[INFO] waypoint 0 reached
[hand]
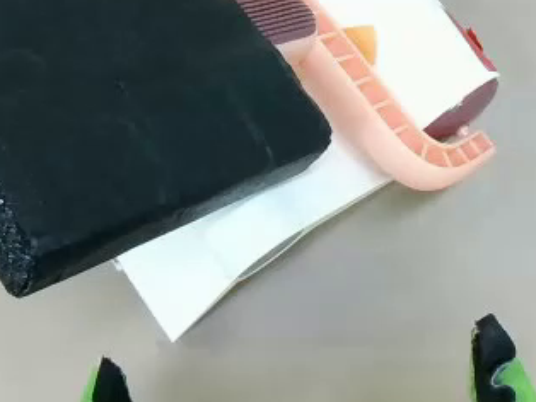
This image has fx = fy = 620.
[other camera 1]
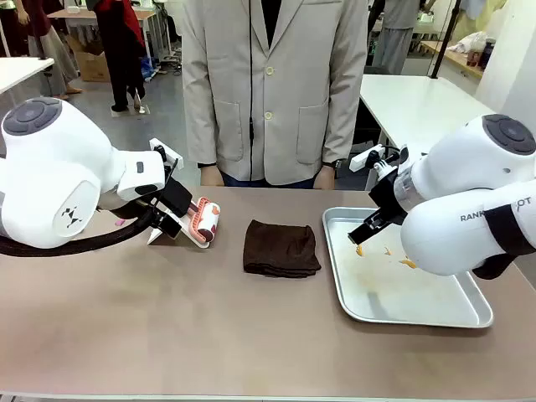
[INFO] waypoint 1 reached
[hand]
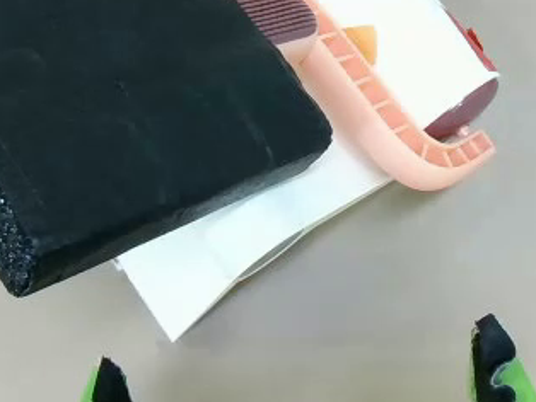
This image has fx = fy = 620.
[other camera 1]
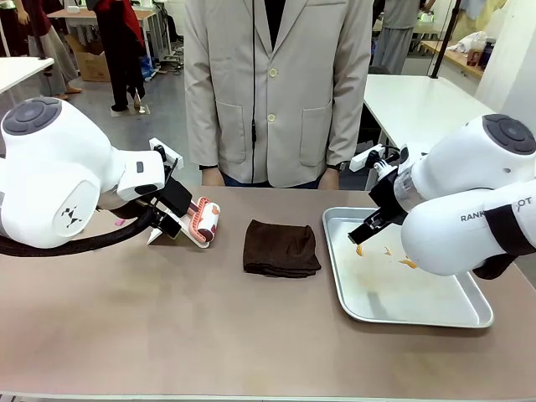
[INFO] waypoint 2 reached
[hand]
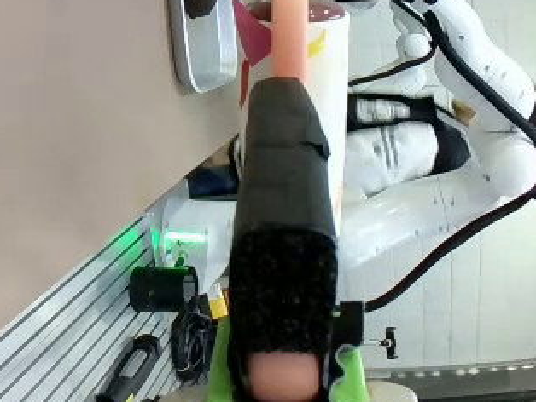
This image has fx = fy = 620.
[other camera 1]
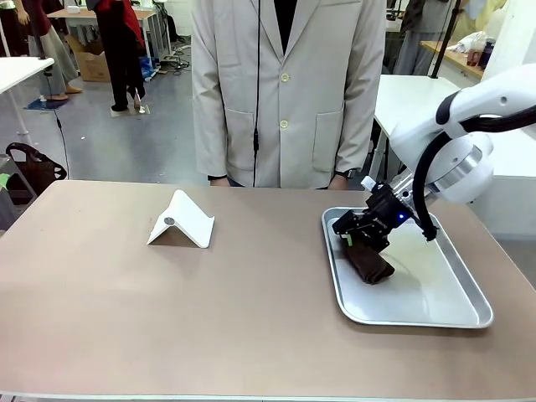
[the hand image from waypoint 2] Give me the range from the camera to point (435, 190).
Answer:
1.041 metres
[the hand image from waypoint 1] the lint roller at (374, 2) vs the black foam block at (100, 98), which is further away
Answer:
the lint roller
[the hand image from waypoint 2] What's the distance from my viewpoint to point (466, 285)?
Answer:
4.324 metres
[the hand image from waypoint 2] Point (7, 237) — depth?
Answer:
0.452 metres
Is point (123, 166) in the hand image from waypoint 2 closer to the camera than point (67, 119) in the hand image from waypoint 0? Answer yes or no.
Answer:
no
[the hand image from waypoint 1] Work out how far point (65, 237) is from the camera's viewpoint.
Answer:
0.105 metres
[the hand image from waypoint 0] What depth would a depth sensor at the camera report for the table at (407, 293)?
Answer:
0.234 metres
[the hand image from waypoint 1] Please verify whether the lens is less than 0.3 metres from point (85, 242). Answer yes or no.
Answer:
yes
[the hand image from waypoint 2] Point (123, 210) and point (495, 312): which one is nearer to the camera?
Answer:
point (123, 210)
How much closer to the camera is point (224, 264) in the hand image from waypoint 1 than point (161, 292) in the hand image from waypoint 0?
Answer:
0.032 metres
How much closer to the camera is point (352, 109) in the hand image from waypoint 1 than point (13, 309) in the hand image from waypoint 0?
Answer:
0.069 metres
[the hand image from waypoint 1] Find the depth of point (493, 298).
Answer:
0.229 metres
